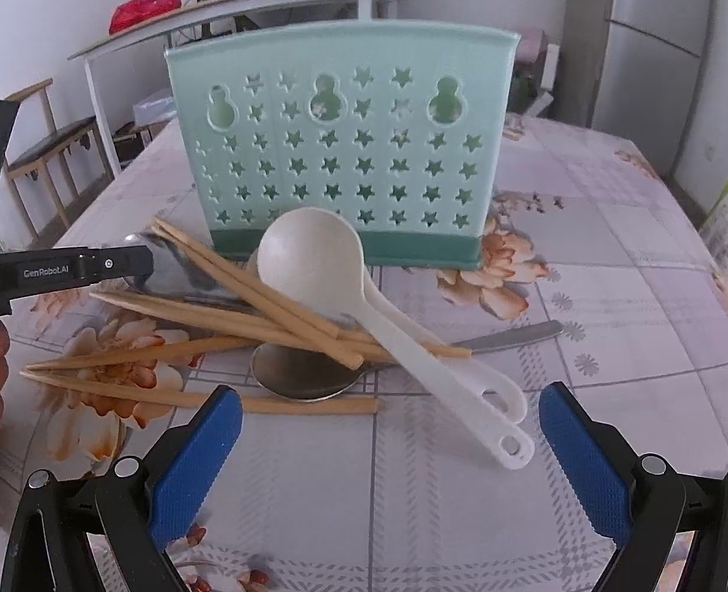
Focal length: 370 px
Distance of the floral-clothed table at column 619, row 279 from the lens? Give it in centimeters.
20.7 cm.
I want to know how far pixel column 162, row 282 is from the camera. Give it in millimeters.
206 mm.
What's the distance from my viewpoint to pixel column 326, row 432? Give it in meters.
0.146 m.
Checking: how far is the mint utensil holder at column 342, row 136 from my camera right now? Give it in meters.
0.170 m.
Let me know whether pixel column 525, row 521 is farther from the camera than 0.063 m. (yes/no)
Yes.
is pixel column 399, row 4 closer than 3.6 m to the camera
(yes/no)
Yes.
